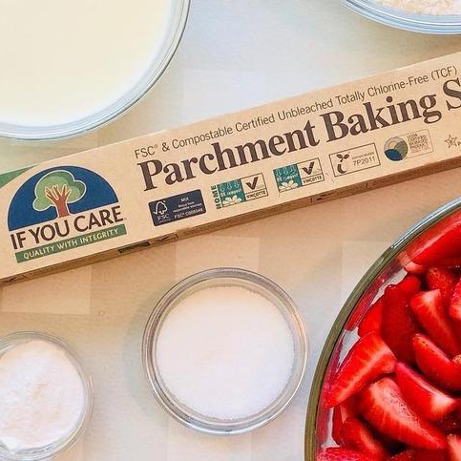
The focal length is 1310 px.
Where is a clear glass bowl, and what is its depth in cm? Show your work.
Location: (224, 281)
Edges: (201, 431), (249, 271)
Span in the image = √((249 − 201)² + (431 − 271)²) = 167 px
True span ≈ 7.7 cm
Depth = focal length × true span ÷ span in the image = 1310 × 7.7 ÷ 167 = 60.4 cm
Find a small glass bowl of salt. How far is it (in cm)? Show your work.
Location: (224, 351)
Edges: (196, 429), (255, 273)
Span in the image = √((255 − 196)² + (429 − 273)²) = 167 px
True span ≈ 7.7 cm
Depth = focal length × true span ÷ span in the image = 1310 × 7.7 ÷ 167 = 60.4 cm
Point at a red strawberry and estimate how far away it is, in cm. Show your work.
Location: (397, 416)
Edges: (363, 390), (442, 448)
Span in the image = √((442 − 363)² + (448 − 390)²) = 98 px
True span ≈ 4.1 cm
Depth = focal length × true span ÷ span in the image = 1310 × 4.1 ÷ 98 = 54.8 cm
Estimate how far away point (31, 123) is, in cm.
60.5
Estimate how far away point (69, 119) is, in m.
0.603
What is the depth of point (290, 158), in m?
0.582
